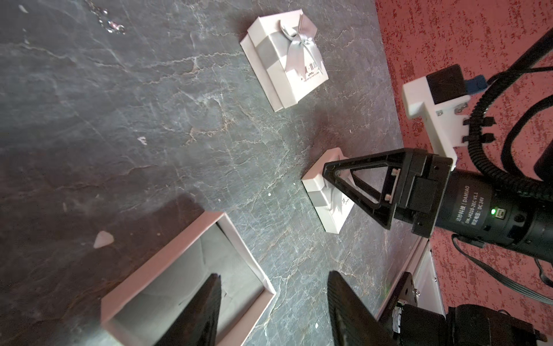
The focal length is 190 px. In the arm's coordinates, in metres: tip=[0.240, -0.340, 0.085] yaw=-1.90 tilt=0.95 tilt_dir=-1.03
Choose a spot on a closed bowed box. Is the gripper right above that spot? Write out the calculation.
Closed bowed box: pixel (287, 56)
Where the gripper would land: (217, 260)
Error right in the picture ≈ 0.046 m
Error up in the picture ≈ 0.165 m
Picture right, in the arm's axes = (cos(yaw), sin(yaw)) = (cos(-1.90), sin(-1.90)) = (-0.323, -0.946)
Picture up, in the arm's axes = (-sin(yaw), cos(yaw)) = (0.946, -0.323)
Move = error right × picture right + error up × picture up = 0.046 × (-0.323, -0.946) + 0.165 × (0.946, -0.323) = (0.141, -0.097) m
Goal = tip + move = (0.240, -0.340) + (0.141, -0.097) = (0.381, -0.437) m
Distance to move = √(0.141² + (-0.097)²) = 0.171 m
Lined up (within 0.02 m)? 0.171 ≥ 0.02, so no
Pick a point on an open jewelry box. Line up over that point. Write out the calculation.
Open jewelry box: pixel (162, 260)
Where the gripper would land: (217, 260)
Error right in the picture ≈ -0.037 m
Error up in the picture ≈ 0.005 m
Picture right, in the arm's axes = (cos(yaw), sin(yaw)) = (cos(-1.90), sin(-1.90)) = (-0.323, -0.946)
Picture up, in the arm's axes = (-sin(yaw), cos(yaw)) = (0.946, -0.323)
Move = error right × picture right + error up × picture up = -0.037 × (-0.323, -0.946) + 0.005 × (0.946, -0.323) = (0.017, 0.033) m
Goal = tip + move = (0.240, -0.340) + (0.017, 0.033) = (0.257, -0.307) m
Distance to move = √(0.017² + 0.033²) = 0.037 m
Lined up to begin with (within 0.02 m)? 0.037 ≥ 0.02, so no
